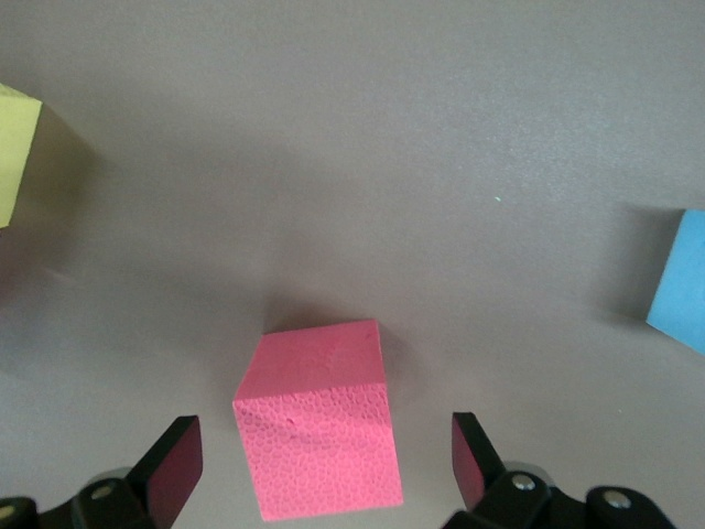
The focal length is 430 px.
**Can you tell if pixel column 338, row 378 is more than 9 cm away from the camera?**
yes

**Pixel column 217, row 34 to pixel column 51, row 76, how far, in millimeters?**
~75 mm

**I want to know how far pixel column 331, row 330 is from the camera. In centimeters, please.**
~21.1 cm

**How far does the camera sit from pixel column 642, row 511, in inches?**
~3.6 in

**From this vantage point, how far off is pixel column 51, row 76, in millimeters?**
~183 mm

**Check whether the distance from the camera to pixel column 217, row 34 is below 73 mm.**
no

